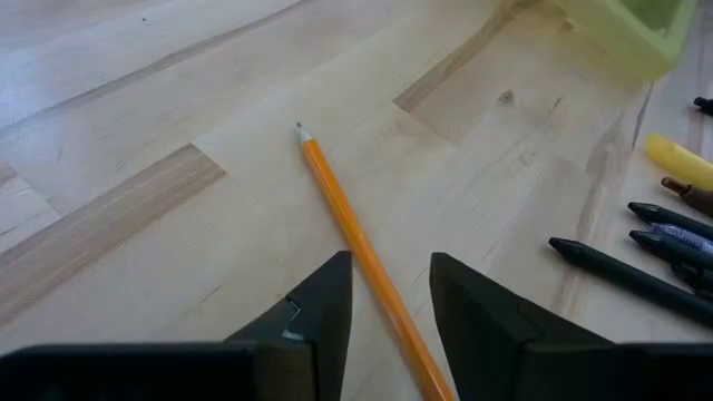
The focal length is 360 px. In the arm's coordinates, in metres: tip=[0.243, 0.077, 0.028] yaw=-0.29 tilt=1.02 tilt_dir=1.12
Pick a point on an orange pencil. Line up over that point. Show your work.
Orange pencil: at (390, 302)
Where the gripper would land: (365, 304)
Offset right in the picture ≈ 0.009 m
Offset up in the picture ≈ 0.002 m
Picture right, in the arm's axes = (cos(yaw), sin(yaw)) = (cos(-0.29), sin(-0.29)) = (0.958, -0.286)
Picture up, in the arm's axes = (-sin(yaw), cos(yaw)) = (0.286, 0.958)
Move = offset right · picture right + offset up · picture up = 0.009 · (0.958, -0.286) + 0.002 · (0.286, 0.958) = (0.009, -0.001) m
New position = tip + move = (0.243, 0.077) + (0.009, -0.001) = (0.252, 0.076) m
Length of the move = √(0.009² + (-0.001)²) = 0.009 m
Lined up before the move (within 0.02 m)? 0.009 < 0.02, so yes
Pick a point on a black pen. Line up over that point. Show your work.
Black pen: at (670, 296)
Where the gripper would land: (365, 304)
Offset right in the picture ≈ 0.143 m
Offset up in the picture ≈ 0.015 m
Picture right, in the arm's axes = (cos(yaw), sin(yaw)) = (cos(-0.29), sin(-0.29)) = (0.958, -0.286)
Picture up, in the arm's axes = (-sin(yaw), cos(yaw)) = (0.286, 0.958)
Move = offset right · picture right + offset up · picture up = 0.143 · (0.958, -0.286) + 0.015 · (0.286, 0.958) = (0.141, -0.027) m
New position = tip + move = (0.243, 0.077) + (0.141, -0.027) = (0.384, 0.050) m
Length of the move = √(0.141² + (-0.027)²) = 0.144 m
Lined up before the move (within 0.02 m)? 0.144 ≥ 0.02, so no
